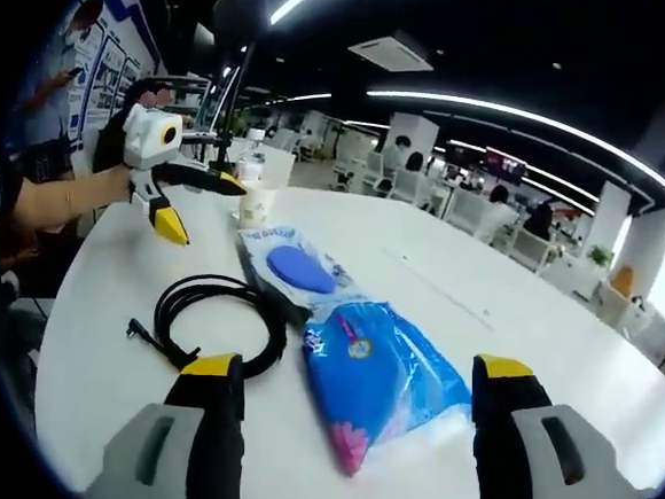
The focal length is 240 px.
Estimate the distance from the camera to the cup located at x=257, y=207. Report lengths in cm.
Approx. 39.5 cm
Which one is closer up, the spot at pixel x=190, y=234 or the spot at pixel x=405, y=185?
The spot at pixel x=190, y=234
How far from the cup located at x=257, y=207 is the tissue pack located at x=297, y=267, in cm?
Approx. 14.7 cm
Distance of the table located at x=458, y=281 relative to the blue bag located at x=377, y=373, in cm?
Approx. 38.1 cm
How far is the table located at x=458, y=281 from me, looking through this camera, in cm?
Approx. 45.1 cm
